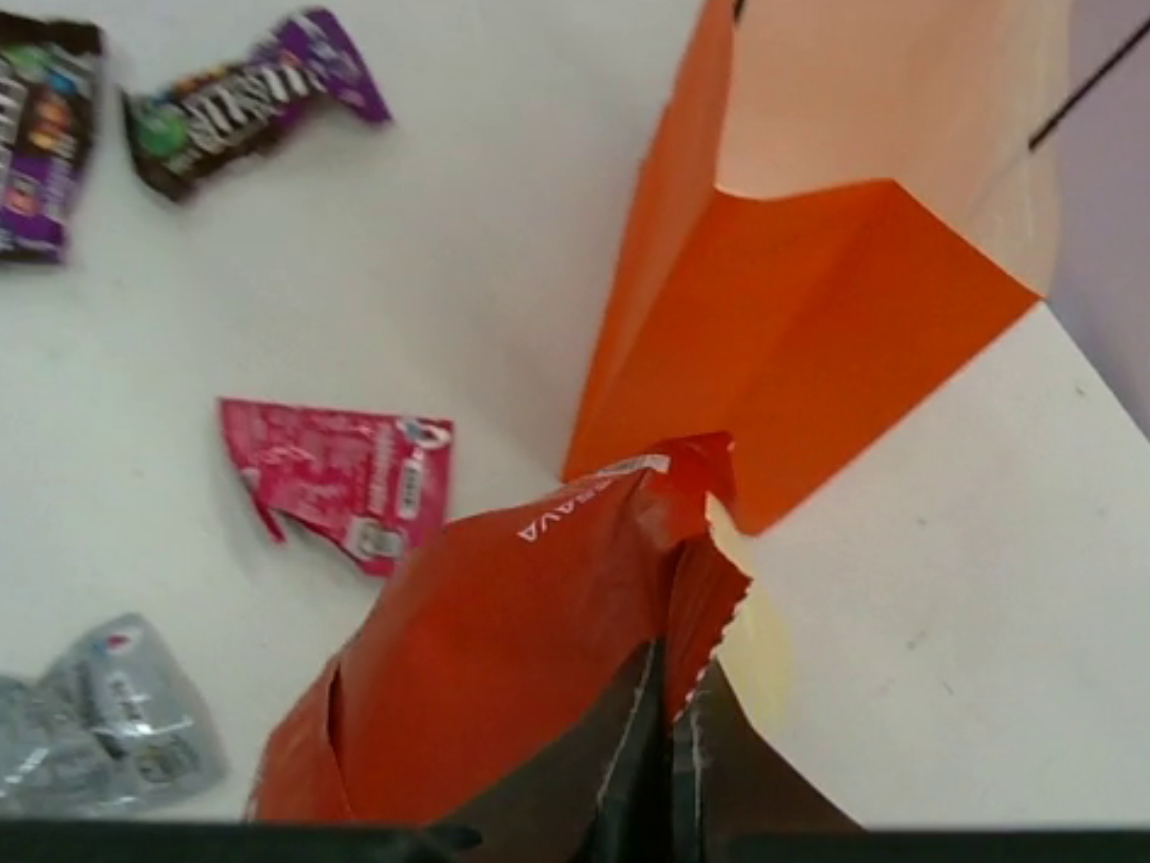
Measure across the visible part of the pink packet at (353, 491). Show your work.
Actual size ≈ 9.2 cm
Edges: (241, 481), (447, 501)
Apparent size = √((447 − 241)² + (501 − 481)²) = 207 px
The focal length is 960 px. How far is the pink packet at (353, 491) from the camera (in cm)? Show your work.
Distance = focal length × actual size / apparent size = 960 × 9.2 / 207 = 42.7 cm
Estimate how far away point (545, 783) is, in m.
0.090
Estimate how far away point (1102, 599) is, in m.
0.588
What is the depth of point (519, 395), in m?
0.498
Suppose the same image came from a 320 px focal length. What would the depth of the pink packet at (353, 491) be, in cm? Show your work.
Distance = focal length × actual size / apparent size = 320 × 9.2 / 207 = 14.2 cm
